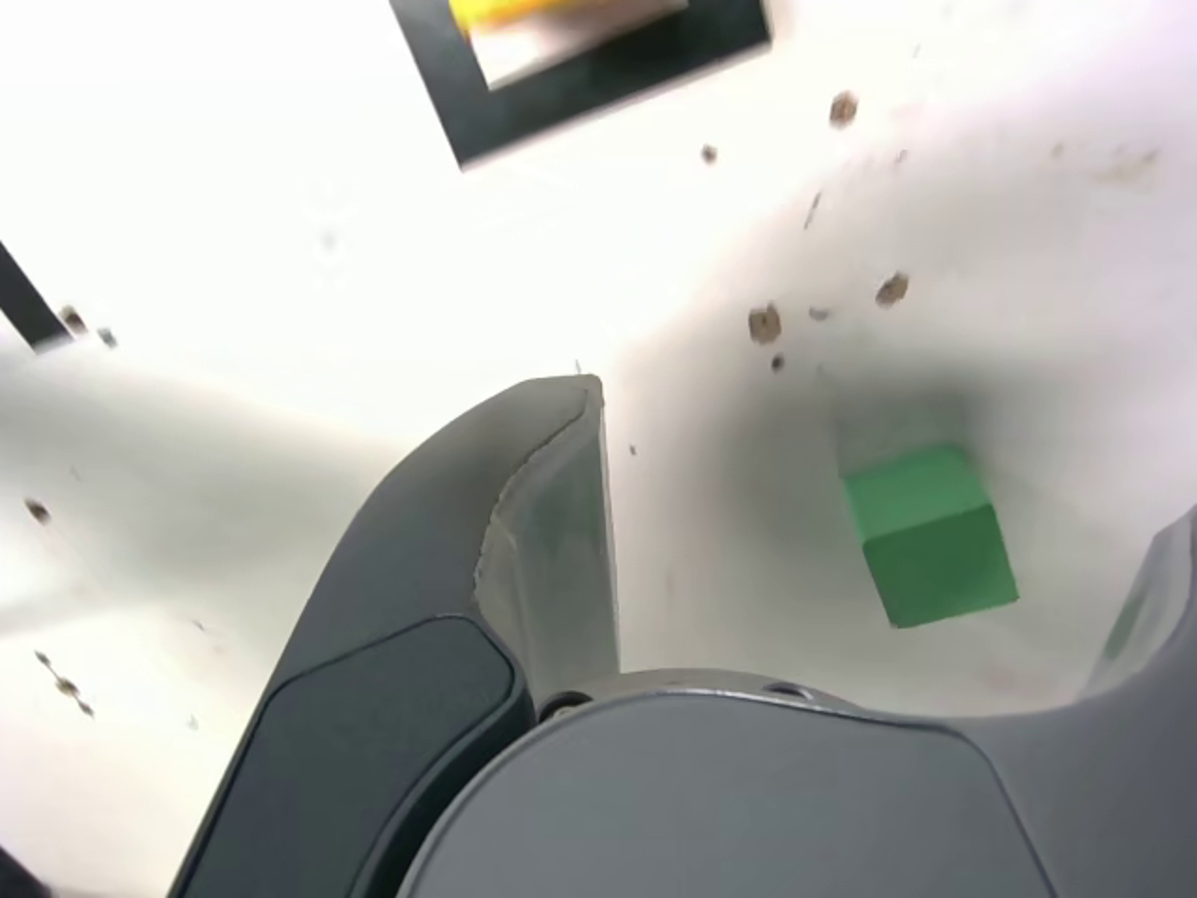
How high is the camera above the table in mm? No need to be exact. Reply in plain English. The camera is at 232 millimeters.
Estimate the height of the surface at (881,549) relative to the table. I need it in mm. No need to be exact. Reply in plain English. Its height is 41 millimeters.
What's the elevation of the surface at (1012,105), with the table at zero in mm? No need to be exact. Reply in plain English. Its height is 0 millimeters.
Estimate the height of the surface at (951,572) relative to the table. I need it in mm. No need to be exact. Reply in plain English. Its height is 42 millimeters.
